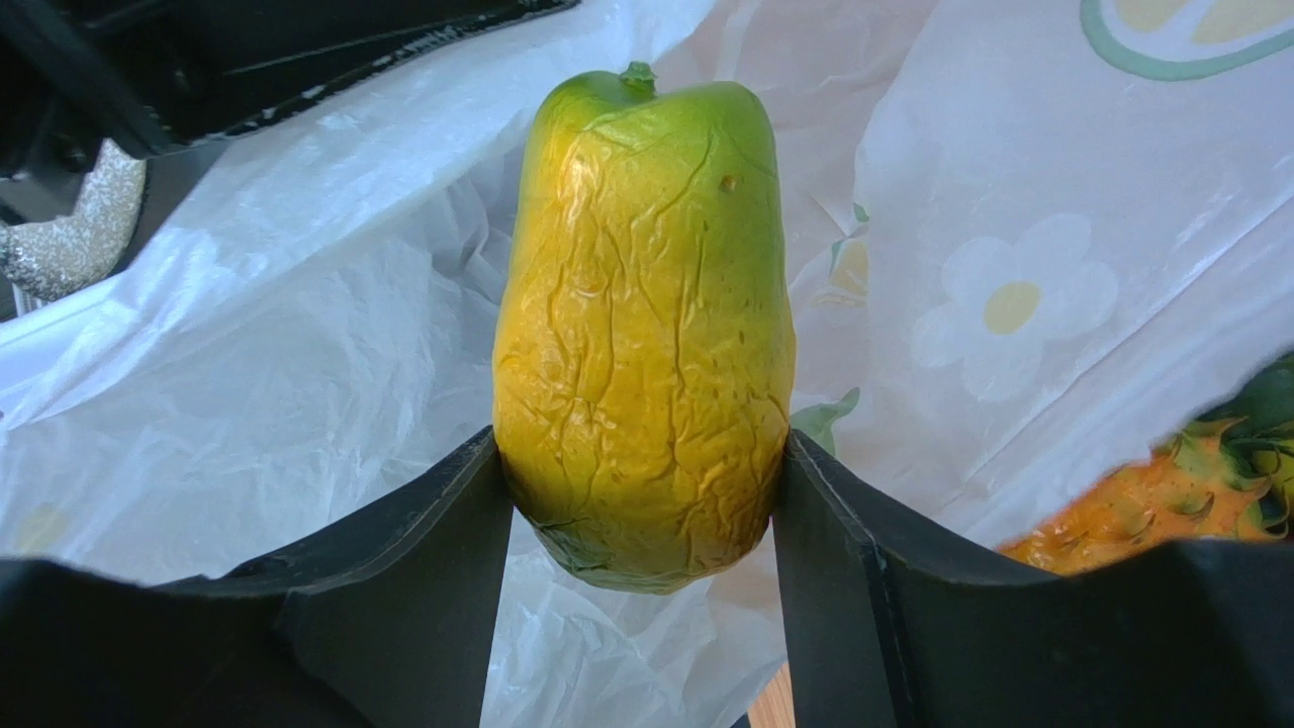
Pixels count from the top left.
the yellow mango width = 5.3 cm.
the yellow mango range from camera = 10.6 cm.
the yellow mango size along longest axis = 9.0 cm.
